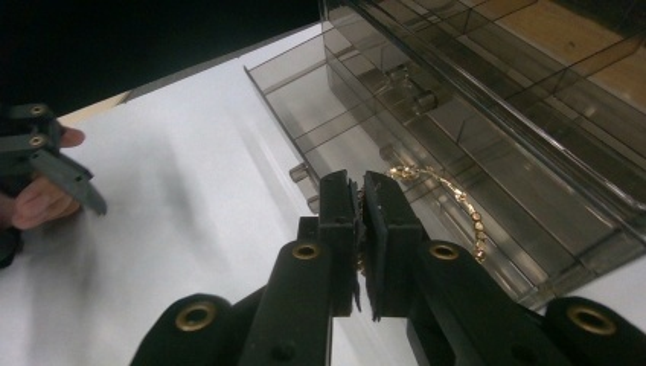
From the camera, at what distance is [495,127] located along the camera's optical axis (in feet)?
0.464

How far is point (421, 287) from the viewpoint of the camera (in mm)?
68

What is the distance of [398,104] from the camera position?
206mm

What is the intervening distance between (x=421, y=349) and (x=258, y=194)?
20.2 cm

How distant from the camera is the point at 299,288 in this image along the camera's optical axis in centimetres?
6.0

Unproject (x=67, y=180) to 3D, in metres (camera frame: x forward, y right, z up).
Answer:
(0.163, -0.126, 0.001)

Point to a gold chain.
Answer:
[460, 195]

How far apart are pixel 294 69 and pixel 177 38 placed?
307mm

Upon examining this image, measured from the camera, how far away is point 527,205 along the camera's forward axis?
0.475 feet

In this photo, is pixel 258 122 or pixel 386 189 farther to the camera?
pixel 258 122

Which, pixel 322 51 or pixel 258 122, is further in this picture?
pixel 258 122

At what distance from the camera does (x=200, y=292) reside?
0.220m

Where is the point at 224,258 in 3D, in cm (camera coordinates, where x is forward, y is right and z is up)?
(23.1, -6.8, -5.3)

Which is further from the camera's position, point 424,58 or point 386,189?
point 424,58

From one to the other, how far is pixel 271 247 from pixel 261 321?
182 millimetres

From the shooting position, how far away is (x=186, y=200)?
26.1cm

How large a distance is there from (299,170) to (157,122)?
18.8 cm

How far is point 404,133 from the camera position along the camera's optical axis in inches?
8.53
